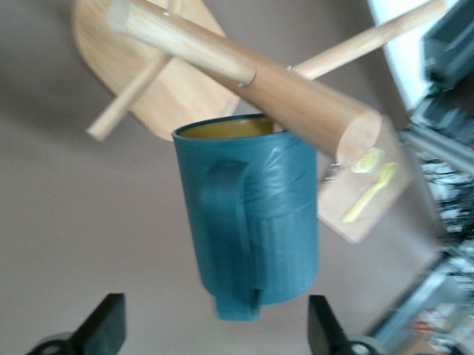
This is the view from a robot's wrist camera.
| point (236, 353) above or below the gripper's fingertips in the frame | below |
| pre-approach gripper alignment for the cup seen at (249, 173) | 1.5 centimetres to the right; 6.3 centimetres up |
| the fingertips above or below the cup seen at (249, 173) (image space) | below |
